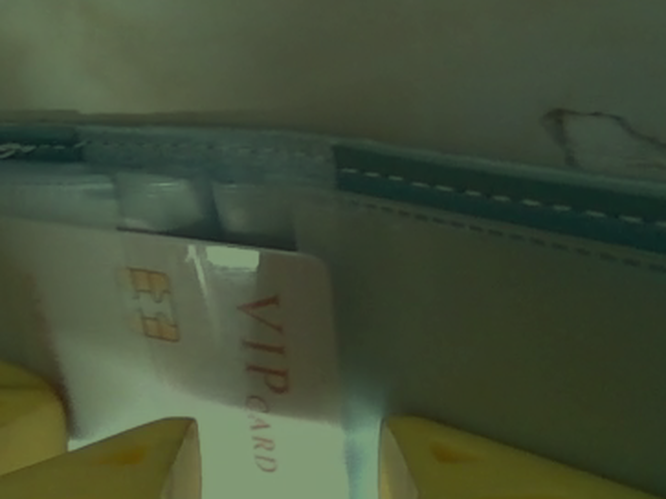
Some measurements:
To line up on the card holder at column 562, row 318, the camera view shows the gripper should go up.
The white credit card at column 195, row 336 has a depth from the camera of 3.9 inches.
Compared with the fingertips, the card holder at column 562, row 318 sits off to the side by 1.1 inches to the right.
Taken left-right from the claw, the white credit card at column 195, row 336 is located 0.5 inches to the left.
